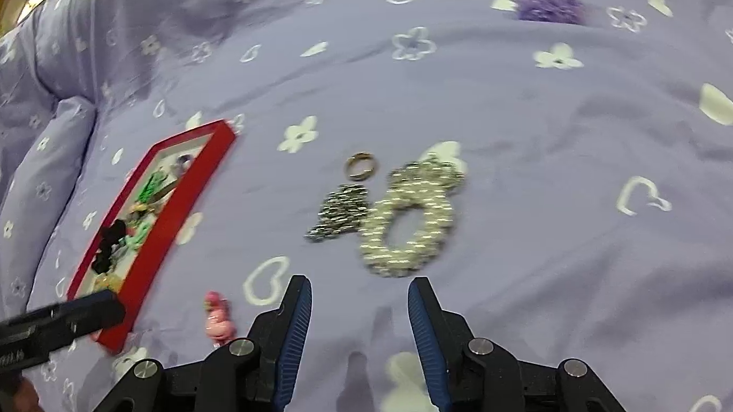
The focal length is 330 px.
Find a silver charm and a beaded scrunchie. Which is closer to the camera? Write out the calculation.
Silver charm: at (342, 210), depth ≈ 22.8 cm
Beaded scrunchie: at (410, 226), depth ≈ 19.6 cm
Depths: 19.6 < 22.8
Closer: beaded scrunchie
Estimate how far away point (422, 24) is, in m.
0.33
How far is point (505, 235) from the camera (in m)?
0.16
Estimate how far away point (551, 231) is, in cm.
15.2
